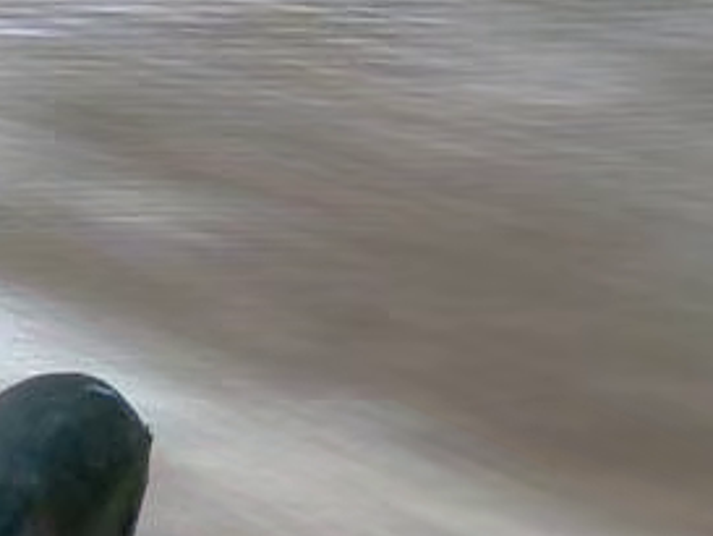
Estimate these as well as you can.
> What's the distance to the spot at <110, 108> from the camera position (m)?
~0.161 metres.
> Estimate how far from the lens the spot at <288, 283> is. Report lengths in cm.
~17.5 centimetres.
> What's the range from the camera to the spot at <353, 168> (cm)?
~16.4 centimetres.
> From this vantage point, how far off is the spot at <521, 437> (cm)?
~18.9 centimetres.
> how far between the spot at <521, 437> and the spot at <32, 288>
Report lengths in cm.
~9.0 centimetres.
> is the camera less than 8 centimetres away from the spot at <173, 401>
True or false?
False.
